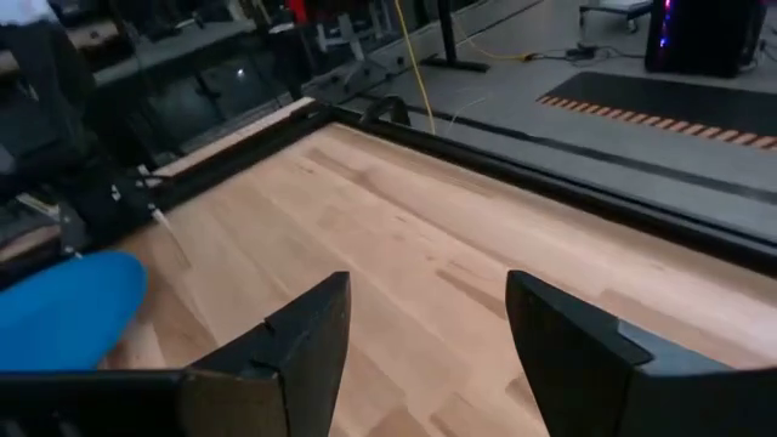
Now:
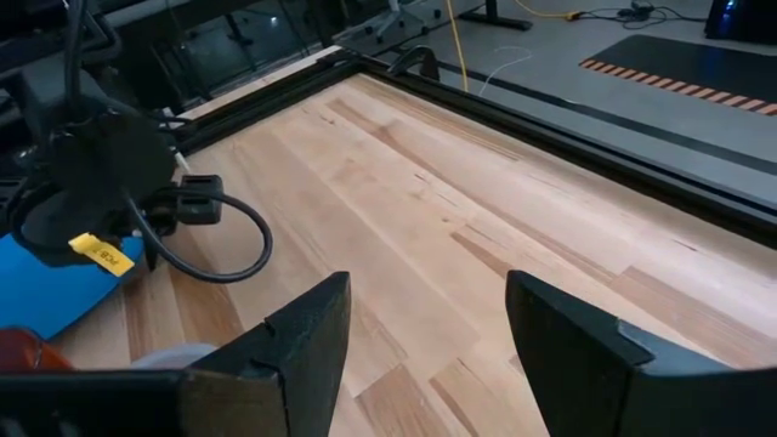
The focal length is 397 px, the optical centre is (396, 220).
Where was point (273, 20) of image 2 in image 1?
[240, 72]
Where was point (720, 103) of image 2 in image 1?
[667, 129]
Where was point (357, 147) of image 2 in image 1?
[337, 193]
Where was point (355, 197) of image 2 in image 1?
[339, 242]
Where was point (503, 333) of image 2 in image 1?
[495, 364]
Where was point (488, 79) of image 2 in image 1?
[454, 118]
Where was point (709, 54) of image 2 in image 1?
[651, 86]
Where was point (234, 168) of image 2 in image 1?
[216, 221]
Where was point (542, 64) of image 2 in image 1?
[502, 103]
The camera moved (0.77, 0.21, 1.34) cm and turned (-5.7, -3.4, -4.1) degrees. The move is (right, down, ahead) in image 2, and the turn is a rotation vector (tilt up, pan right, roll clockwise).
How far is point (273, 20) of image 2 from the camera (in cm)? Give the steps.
Same point in image 1: (240, 72)
Lens distortion: small
Corrected for the turn = (240, 72) rotated by (5.7, 3.4, 4.1) degrees = (273, 18)
Disparity in y = 18 - 20 = -2 px, too small to triangulate
Estimated depth ≈ 344.7 cm
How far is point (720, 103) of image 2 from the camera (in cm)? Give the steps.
Same point in image 1: (667, 129)
Lens distortion: small
Corrected for the turn = (667, 129) rotated by (5.7, 3.4, 4.1) degrees = (719, 103)
Disparity in x = 719 - 720 = -1 px, too small to triangulate
Estimated depth ≈ 181.2 cm
